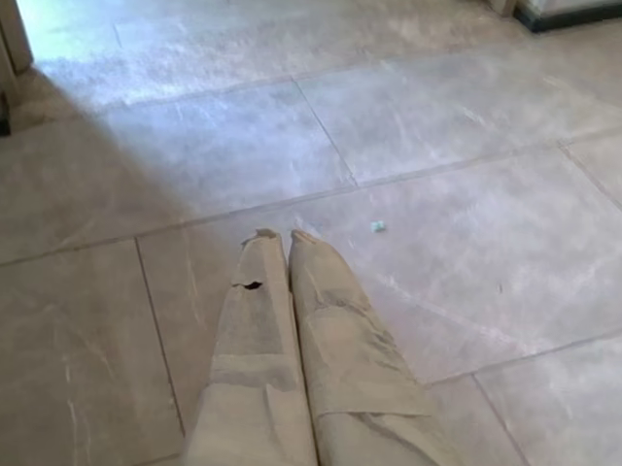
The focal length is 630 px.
Input: For this image, determine the depth of the spot at pixel <412, 146>. Answer in m.
Output: 1.277m.
Input: Who's farther from the camera here, the spot at pixel <608, 32> or the spot at pixel <16, 402>?
Output: The spot at pixel <608, 32>.
Input: Is the spot at pixel <557, 91> nearer the camera than the spot at pixel <121, 308>, or is it the reverse?
Output: The spot at pixel <121, 308>.
